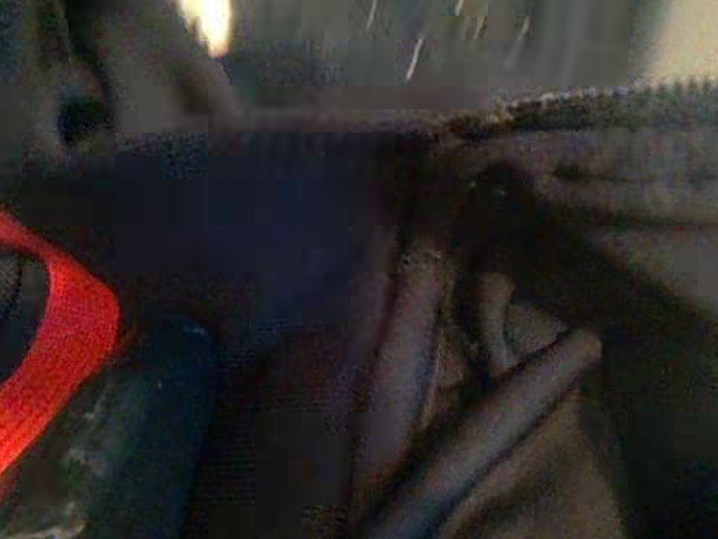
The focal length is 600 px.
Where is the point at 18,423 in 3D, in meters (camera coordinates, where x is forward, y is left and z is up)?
(0.084, 0.050, -0.022)

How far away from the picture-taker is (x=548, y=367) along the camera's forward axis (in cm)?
8.0

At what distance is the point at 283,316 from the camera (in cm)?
9.6

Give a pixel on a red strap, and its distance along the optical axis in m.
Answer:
(44,385), 0.088 m

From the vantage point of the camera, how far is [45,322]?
0.316ft

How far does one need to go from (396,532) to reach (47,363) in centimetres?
5.9

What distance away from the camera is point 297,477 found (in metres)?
0.08

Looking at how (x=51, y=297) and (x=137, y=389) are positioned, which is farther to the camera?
(x=51, y=297)

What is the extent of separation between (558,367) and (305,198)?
0.04m

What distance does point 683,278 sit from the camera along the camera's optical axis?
78 millimetres

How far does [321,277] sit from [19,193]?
0.148ft

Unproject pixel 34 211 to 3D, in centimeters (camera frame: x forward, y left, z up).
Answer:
(8.4, 4.6, 0.8)

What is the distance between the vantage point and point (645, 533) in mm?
84

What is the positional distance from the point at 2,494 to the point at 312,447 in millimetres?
40

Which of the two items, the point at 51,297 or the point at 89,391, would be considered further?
the point at 51,297

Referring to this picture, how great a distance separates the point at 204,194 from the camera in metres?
0.07

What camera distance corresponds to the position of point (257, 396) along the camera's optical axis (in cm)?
9.3
